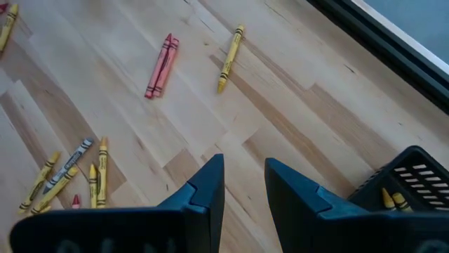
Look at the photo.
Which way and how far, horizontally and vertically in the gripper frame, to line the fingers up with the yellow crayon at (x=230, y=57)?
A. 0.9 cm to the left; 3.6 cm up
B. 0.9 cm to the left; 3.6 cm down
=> A
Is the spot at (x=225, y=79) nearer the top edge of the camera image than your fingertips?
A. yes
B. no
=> A
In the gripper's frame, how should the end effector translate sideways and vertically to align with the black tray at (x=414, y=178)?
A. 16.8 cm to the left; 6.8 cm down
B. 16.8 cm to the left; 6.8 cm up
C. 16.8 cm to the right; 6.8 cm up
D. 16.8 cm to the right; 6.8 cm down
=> D
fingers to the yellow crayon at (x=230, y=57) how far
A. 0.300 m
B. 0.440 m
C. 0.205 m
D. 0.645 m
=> C
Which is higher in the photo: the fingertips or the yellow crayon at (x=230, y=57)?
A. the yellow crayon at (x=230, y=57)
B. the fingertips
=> A
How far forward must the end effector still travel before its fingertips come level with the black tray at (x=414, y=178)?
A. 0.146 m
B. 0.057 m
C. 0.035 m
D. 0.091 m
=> D
